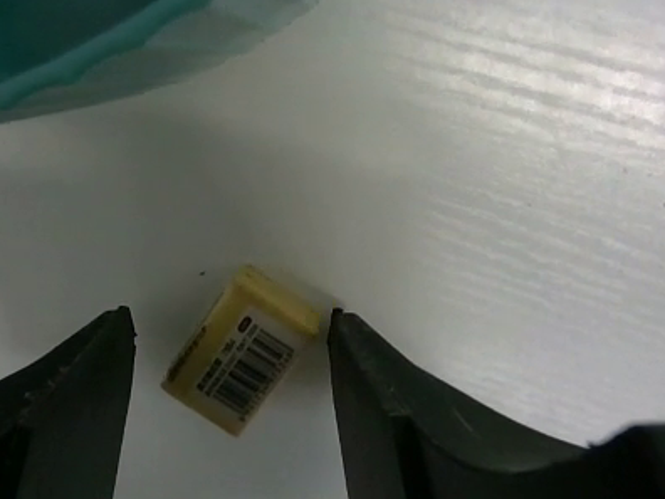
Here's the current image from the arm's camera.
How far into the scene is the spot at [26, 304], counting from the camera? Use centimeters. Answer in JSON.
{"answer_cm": 15.3}
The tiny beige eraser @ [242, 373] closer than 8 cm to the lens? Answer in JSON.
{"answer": false}
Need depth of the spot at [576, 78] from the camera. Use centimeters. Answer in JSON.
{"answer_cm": 13.8}
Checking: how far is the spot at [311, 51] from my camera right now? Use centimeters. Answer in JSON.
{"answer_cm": 13.8}
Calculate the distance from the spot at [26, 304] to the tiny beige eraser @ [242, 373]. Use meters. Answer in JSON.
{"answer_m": 0.058}
